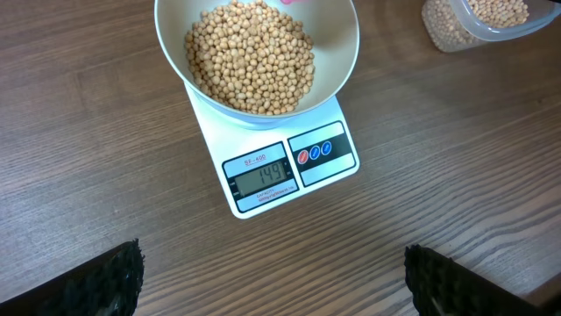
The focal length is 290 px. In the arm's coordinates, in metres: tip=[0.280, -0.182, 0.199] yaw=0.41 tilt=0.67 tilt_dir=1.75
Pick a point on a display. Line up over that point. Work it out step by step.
Display: pixel (269, 175)
Where the gripper would land: (243, 228)
Offset right in the image ≈ 0.025 m
Offset up in the image ≈ 0.056 m
Image right, in the arm's axes = (cos(yaw), sin(yaw)) = (cos(0.41), sin(0.41)) = (0.917, 0.399)
Image up, in the arm's axes = (-sin(yaw), cos(yaw)) = (-0.399, 0.917)
Move = offset right × image right + offset up × image up = 0.025 × (0.917, 0.399) + 0.056 × (-0.399, 0.917) = (0.001, 0.061) m
Target = tip + move = (0.280, -0.182) + (0.001, 0.061) = (0.281, -0.121) m
Distance to move = √(0.001² + 0.061²) = 0.061 m
Lined up before moving (within 0.02 m)? 0.061 ≥ 0.02, so no
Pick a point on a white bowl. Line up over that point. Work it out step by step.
White bowl: pixel (328, 16)
Where the gripper would land: (243, 228)
Offset right in the image ≈ 0.071 m
Offset up in the image ≈ 0.205 m
Image right, in the arm's axes = (cos(yaw), sin(yaw)) = (cos(0.41), sin(0.41)) = (0.917, 0.399)
Image up, in the arm's axes = (-sin(yaw), cos(yaw)) = (-0.399, 0.917)
Move = offset right × image right + offset up × image up = 0.071 × (0.917, 0.399) + 0.205 × (-0.399, 0.917) = (-0.017, 0.216) m
Target = tip + move = (0.280, -0.182) + (-0.017, 0.216) = (0.263, 0.034) m
Distance to move = √((-0.017)² + 0.216²) = 0.217 m
Lined up before moving (within 0.02 m)? 0.217 ≥ 0.02, so no
